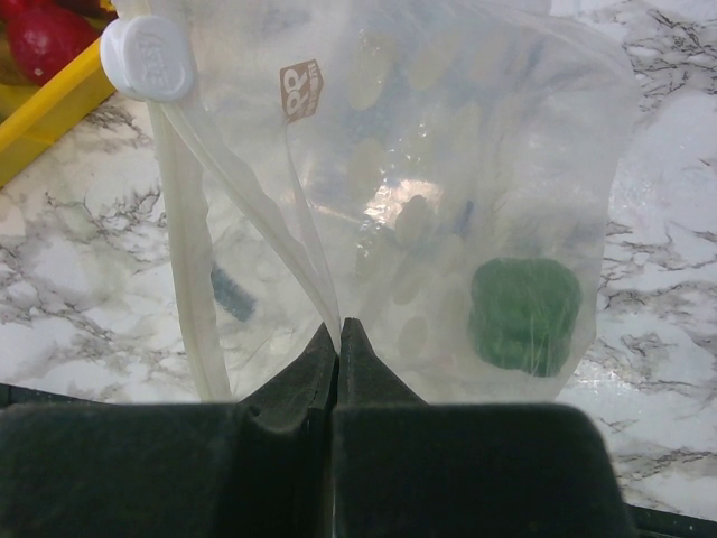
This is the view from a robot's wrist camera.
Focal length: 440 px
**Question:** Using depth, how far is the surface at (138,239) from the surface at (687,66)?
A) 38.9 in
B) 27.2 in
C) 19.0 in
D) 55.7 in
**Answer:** C)

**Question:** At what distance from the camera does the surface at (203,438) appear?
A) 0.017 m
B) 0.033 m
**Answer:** B)

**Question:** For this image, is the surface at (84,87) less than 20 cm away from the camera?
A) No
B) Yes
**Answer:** A)

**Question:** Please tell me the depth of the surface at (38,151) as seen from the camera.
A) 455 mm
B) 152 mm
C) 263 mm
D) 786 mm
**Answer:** A)

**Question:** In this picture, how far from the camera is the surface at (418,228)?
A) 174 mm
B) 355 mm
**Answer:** B)

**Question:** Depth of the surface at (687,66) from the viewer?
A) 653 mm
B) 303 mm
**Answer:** B)

